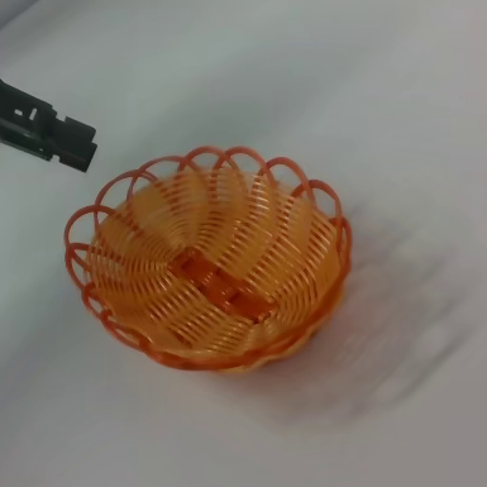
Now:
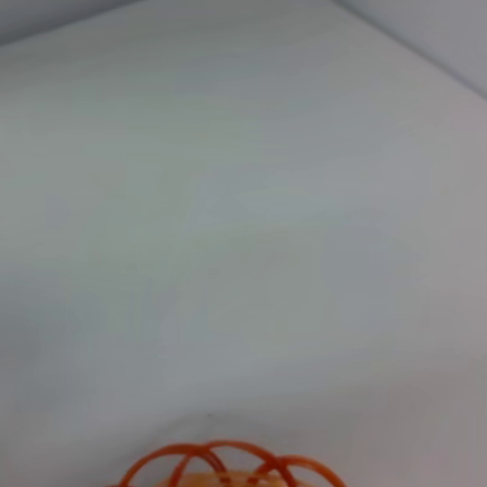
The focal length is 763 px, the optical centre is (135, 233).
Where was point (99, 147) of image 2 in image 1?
[59, 78]
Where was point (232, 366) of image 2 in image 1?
[165, 152]
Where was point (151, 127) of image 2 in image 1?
[91, 51]
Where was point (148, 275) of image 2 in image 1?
[106, 131]
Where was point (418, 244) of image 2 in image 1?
[272, 40]
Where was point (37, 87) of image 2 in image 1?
[10, 63]
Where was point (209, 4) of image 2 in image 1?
out of view
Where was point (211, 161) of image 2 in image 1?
[135, 53]
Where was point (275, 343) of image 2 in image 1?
[190, 130]
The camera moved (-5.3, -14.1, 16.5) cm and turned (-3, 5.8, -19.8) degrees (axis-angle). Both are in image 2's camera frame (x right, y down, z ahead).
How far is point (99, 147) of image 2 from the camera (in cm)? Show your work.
In image 1: (59, 78)
Lens distortion: small
Corrected for the turn = (59, 78) rotated by (3, -5.8, 19.8) degrees = (46, 4)
Disparity in y = 4 - 147 = -143 px
Pixels from centre = 4 - 233 = -229 px
Depth = (focal length * move down - pixels from centre * move ahead) / disparity = (763 * (-14.1) - (-229) * 16.5) / (-143) = (-10758.3 - (-3778.5)) / (-143) = -6979.8 / (-143) = 48.8 cm
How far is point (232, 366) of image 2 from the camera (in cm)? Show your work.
In image 1: (165, 152)
Lens distortion: small
Corrected for the turn = (165, 152) rotated by (3, -5.8, 19.8) degrees = (122, 114)
Disparity in y = 114 - 366 = -252 px
Pixels from centre = 114 - 233 = -119 px
Depth = (focal length * move down - pixels from centre * move ahead) / disparity = (763 * (-14.1) - (-119) * 16.5) / (-252) = (-10758.3 - (-1963.5)) / (-252) = -8794.8 / (-252) = 34.9 cm
